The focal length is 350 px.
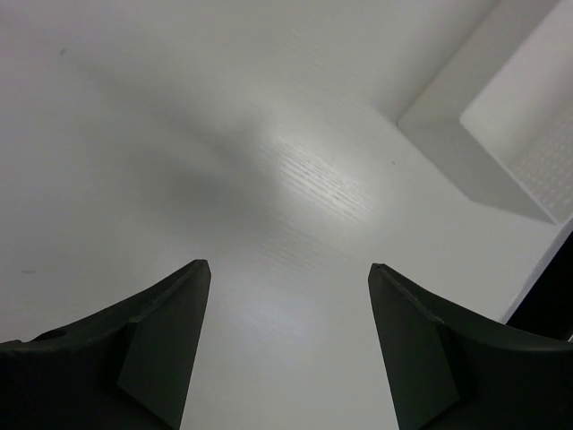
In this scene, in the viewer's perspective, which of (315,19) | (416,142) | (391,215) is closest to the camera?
(315,19)

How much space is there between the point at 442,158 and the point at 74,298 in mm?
355

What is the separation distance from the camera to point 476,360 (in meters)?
0.062

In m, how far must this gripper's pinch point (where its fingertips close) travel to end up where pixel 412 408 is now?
0.071

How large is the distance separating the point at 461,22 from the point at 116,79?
303mm

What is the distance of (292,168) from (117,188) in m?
0.153

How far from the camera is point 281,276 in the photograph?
0.342 m

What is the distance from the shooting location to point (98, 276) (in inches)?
12.53

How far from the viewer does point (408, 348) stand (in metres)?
0.098

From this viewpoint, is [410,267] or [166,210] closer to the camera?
[166,210]

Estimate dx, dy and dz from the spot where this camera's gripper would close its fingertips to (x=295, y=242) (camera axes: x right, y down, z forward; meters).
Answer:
(0.005, 0.000, 0.188)

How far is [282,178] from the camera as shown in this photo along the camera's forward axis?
32.2 centimetres

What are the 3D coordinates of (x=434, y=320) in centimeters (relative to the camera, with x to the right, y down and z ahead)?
(3.4, 2.4, 8.3)

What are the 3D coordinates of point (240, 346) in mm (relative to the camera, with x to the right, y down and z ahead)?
(-53, 128, 353)

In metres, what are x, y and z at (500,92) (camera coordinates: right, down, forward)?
(0.196, -0.120, 0.330)

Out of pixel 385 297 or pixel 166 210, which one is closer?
pixel 385 297

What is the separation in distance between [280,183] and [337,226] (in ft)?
0.227

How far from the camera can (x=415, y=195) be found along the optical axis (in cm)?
34.3

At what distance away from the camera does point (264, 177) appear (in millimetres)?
319

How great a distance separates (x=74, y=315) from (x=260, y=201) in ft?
0.664

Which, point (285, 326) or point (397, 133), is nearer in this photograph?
point (397, 133)

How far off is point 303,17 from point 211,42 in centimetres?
8.0

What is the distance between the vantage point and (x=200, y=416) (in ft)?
1.198

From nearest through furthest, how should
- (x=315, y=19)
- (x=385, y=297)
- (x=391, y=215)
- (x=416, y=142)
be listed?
(x=385, y=297), (x=315, y=19), (x=416, y=142), (x=391, y=215)

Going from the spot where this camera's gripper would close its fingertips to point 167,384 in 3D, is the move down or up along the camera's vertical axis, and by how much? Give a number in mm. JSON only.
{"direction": "down", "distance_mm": 25}

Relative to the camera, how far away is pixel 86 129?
29.0 centimetres

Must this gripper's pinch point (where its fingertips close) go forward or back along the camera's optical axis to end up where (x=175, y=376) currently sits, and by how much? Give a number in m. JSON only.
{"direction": "back", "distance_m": 0.043}
